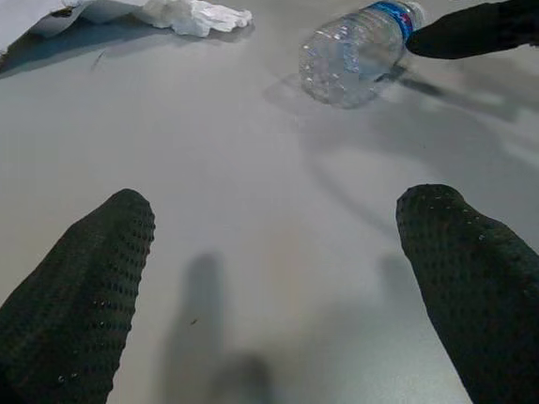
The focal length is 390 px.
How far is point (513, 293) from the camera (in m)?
0.062
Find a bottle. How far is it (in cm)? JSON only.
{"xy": [352, 52], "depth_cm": 24.2}
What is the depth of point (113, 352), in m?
0.073
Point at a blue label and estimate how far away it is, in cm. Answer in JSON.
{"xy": [393, 9], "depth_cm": 26.6}
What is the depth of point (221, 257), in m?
0.157
